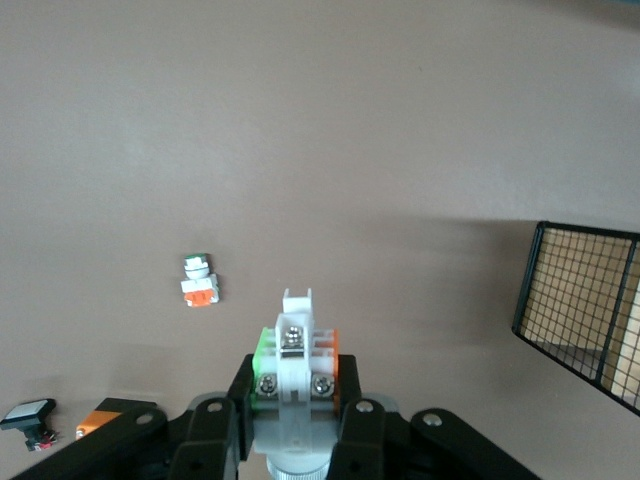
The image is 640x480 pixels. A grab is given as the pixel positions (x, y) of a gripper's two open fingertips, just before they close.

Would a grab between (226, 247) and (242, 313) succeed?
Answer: No

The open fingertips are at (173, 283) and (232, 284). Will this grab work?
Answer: Yes

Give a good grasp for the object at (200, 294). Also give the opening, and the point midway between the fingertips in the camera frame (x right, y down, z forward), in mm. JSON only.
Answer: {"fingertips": [[179, 280], [224, 275]], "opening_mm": 58, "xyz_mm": [-154, 43, 493]}

